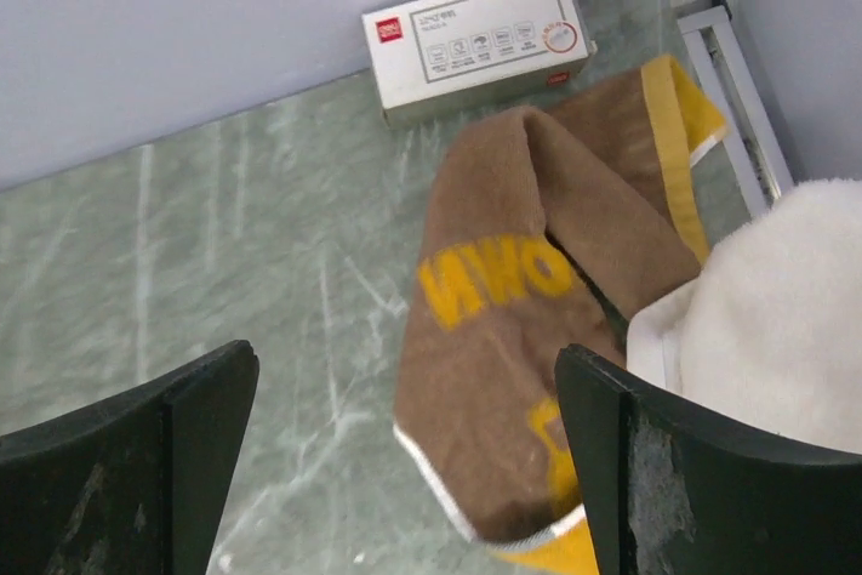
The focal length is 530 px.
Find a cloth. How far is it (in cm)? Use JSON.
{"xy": [564, 212], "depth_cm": 26.9}
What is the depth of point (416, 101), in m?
0.279
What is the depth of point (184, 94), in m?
0.301
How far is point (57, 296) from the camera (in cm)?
31.7
